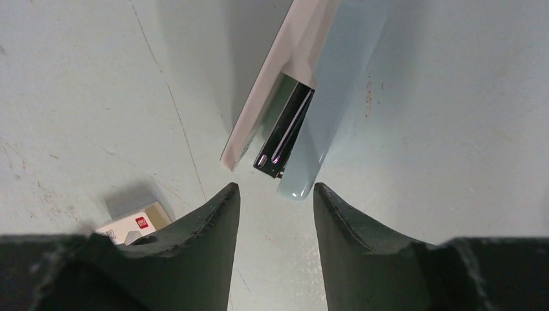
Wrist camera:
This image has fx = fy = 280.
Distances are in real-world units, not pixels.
The direct distance between point 500,50 and point 363,226 works out to 10.9 cm.
The depth of point 217,275 is 9.6 cm.
Along the camera's viewing axis, point 383,228 is 8.6 cm out.
When point 363,226 and point 94,142 are compared by distance to the camera, the closer is point 363,226.
Relative to the camera, point 500,50 sits at a depth of 12.5 cm.
